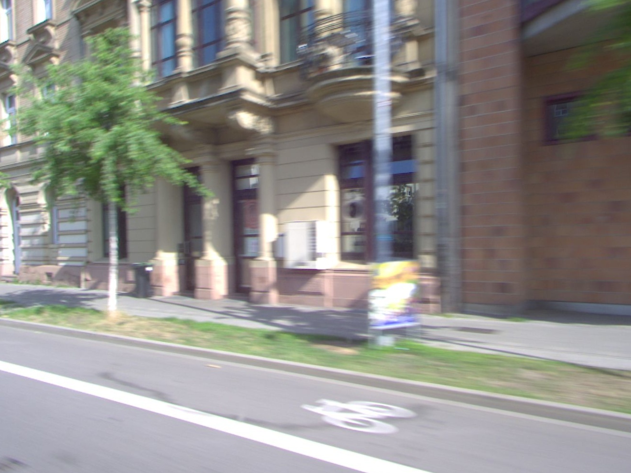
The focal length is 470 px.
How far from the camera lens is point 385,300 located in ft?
20.8

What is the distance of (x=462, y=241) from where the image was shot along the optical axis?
29.5 ft

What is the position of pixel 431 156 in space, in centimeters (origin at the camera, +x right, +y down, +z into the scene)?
(222, -146, 904)

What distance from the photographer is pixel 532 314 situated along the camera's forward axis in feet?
28.7

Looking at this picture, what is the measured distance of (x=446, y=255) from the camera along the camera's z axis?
8969 mm

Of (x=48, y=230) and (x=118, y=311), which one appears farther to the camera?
(x=48, y=230)

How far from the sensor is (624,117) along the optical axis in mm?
5054

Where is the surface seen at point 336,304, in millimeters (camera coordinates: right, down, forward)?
(458, 1424, 10145)

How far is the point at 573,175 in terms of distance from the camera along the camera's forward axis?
8863 mm

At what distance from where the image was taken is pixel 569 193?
8.91 m

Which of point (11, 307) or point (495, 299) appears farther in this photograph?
point (11, 307)

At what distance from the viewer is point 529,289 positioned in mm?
9249

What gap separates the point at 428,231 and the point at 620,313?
11.9 ft

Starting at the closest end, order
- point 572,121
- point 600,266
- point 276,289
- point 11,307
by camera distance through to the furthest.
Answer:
point 572,121 → point 600,266 → point 276,289 → point 11,307

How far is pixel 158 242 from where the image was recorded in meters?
13.3

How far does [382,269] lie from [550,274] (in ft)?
14.9

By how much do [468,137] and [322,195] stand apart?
326cm

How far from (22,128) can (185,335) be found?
18.7ft

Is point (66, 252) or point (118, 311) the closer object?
point (118, 311)

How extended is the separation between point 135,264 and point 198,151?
136 inches

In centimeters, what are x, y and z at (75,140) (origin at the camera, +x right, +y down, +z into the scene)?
(-444, -170, 867)

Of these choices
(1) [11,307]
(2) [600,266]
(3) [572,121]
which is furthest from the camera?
(1) [11,307]

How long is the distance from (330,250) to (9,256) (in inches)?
624
